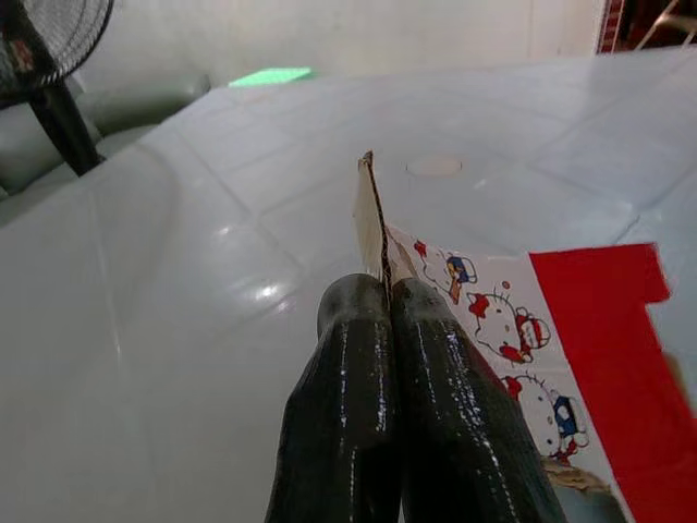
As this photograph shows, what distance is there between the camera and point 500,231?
28.8cm

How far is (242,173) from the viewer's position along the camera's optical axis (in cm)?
43.1

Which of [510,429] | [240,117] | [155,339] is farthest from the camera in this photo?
[240,117]

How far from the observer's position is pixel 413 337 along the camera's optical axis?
0.072 meters

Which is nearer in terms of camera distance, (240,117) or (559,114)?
(559,114)

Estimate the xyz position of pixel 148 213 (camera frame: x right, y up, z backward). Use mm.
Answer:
(-173, 41, -377)

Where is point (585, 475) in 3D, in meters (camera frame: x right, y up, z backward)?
(0.075, -0.069, -0.142)

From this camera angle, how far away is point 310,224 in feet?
1.062

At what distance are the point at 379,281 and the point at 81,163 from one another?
84.3 centimetres

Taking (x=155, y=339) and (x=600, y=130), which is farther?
(x=600, y=130)

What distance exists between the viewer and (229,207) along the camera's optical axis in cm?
36.7

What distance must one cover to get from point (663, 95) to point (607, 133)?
14.4cm

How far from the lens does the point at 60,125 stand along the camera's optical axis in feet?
2.359

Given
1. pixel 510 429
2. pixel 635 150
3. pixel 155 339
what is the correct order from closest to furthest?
1. pixel 510 429
2. pixel 155 339
3. pixel 635 150

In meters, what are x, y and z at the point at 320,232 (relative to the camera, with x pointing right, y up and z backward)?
(-0.022, 0.020, -0.313)

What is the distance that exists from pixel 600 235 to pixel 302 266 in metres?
0.185

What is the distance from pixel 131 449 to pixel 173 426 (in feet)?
0.057

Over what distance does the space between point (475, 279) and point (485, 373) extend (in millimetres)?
101

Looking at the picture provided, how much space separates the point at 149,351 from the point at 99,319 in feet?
0.169

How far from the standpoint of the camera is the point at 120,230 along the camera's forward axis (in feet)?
1.162

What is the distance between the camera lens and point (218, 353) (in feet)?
0.725

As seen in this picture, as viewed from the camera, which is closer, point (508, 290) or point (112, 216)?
point (508, 290)

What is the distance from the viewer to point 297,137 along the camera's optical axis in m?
0.507
